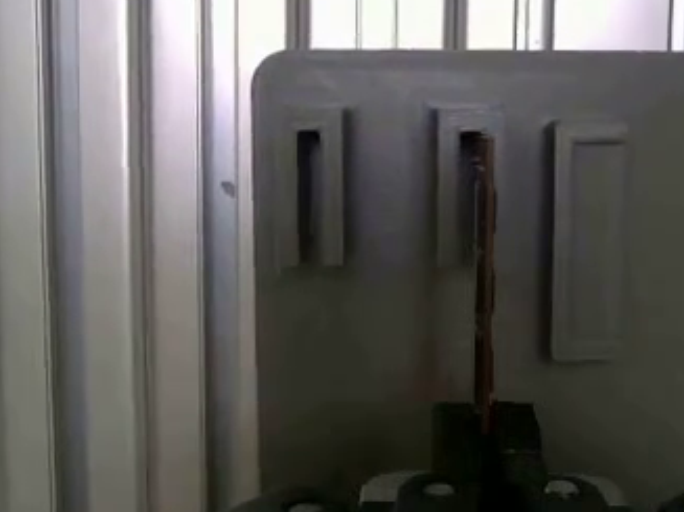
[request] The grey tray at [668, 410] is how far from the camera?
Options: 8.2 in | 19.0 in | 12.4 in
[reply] 8.2 in
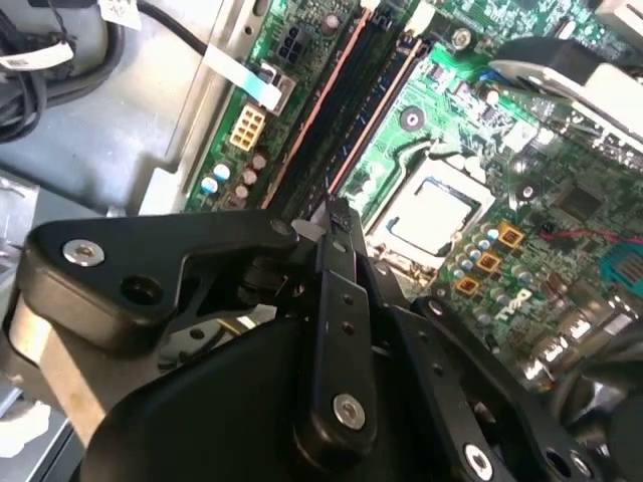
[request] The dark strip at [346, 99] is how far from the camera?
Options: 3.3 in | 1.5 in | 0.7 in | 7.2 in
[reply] 7.2 in
